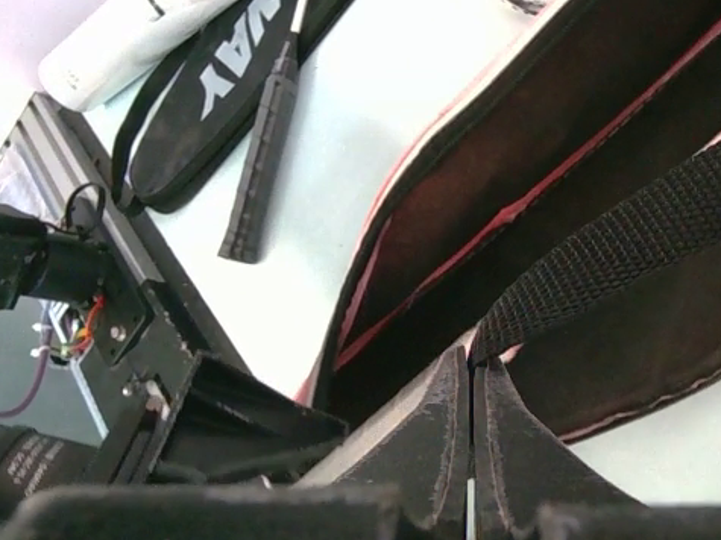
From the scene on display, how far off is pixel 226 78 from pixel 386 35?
0.589 ft

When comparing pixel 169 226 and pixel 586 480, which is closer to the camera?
pixel 586 480

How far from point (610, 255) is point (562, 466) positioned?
7.0 centimetres

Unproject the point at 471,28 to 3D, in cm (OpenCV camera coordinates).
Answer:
(8.3, -17.9, 48.3)

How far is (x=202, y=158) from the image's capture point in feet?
2.057

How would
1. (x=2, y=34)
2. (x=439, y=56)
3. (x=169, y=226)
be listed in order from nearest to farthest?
1. (x=439, y=56)
2. (x=169, y=226)
3. (x=2, y=34)

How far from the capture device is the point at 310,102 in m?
0.575

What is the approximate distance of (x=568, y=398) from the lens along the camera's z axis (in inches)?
14.01

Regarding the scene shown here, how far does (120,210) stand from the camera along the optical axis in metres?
0.680

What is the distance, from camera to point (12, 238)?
59.9 centimetres

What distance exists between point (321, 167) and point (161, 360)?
0.228 meters

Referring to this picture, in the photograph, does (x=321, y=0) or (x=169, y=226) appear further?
(x=169, y=226)

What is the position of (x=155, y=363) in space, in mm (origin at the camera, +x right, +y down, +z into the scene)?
(-179, 84, 624)

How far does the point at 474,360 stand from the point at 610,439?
0.263 m

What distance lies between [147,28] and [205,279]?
24.5 cm

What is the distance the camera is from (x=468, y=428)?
9.9 cm

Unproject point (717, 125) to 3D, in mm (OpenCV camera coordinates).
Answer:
(182, -75, 312)

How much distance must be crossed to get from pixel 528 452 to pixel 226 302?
20.46 inches

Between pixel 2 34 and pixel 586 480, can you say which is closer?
pixel 586 480

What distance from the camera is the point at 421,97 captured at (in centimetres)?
49.8

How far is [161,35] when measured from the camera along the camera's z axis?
663 millimetres

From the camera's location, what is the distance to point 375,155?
515 millimetres

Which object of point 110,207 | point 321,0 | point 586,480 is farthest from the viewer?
point 110,207
